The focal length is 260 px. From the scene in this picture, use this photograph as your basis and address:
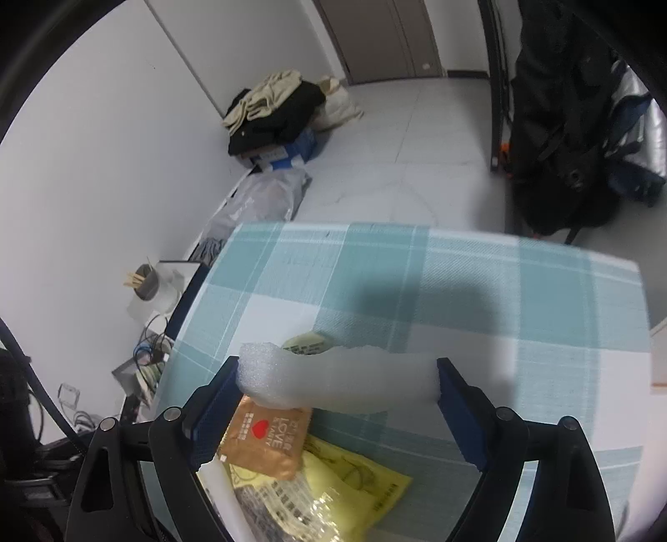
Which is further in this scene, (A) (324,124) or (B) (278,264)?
(A) (324,124)

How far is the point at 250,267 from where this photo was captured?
24.9 cm

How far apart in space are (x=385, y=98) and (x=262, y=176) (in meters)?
1.115

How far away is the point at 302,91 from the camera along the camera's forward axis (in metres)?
0.899

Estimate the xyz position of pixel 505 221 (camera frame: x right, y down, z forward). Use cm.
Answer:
(51.0, -20.8, 65.6)

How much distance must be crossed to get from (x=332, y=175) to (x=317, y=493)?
1102mm

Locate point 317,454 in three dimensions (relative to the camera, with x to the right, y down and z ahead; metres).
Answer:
(-0.014, 0.102, 0.136)

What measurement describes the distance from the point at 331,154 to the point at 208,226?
2.201 feet

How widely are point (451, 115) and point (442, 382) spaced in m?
1.478

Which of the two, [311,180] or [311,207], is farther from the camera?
[311,180]

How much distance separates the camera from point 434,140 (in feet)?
3.173

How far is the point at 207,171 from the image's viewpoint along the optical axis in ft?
3.156

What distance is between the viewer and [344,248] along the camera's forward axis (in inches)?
8.61

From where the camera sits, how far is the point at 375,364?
104 mm

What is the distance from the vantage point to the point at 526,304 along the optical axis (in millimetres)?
143

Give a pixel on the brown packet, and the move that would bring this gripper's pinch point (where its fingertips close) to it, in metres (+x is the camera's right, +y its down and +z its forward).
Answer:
(267, 437), offset (-0.048, 0.059, 0.012)

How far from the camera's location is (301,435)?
0.138 metres

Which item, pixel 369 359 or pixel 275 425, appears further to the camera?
pixel 275 425
